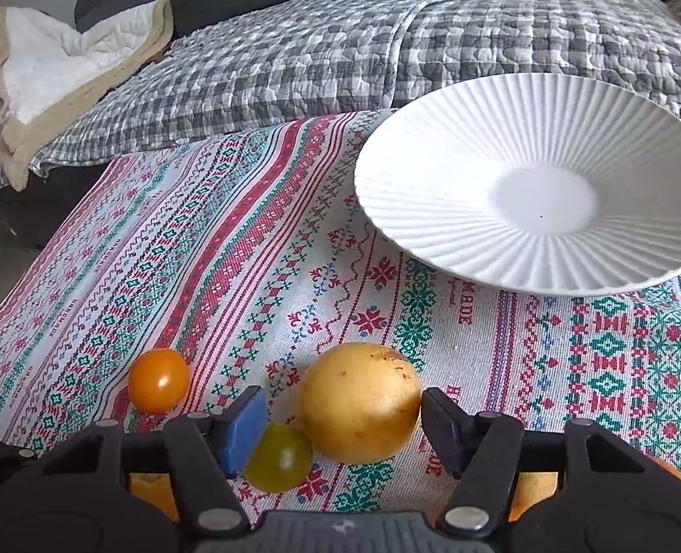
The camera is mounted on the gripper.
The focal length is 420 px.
**Question:** Depth reading at the point at (214, 62)? [cm]
**Answer:** I'd estimate 44.0 cm.

**Question:** What's the depth to the point at (102, 156)? [cm]
**Answer:** Depth: 54.0 cm.

**Question:** How far from the camera would you say the point at (674, 187) is? [cm]
**Answer:** It's 16.6 cm away.

**Question:** What is the direct line distance between the point at (203, 87) and the point at (579, 58)? [cm]
**Answer:** Approximately 38.2 cm.

**Question:** Verify: the point at (637, 279) has smaller depth from the camera than the point at (579, 58). Write 1 for yes and 0 for no.
**Answer:** 1

**Question:** What depth does the camera see the point at (150, 222) at? [cm]
**Answer:** The depth is 34.0 cm.

**Question:** What's the spatial distance between the point at (102, 156) and the point at (674, 187)? [cm]
**Answer:** Somewhere around 66.5 cm.

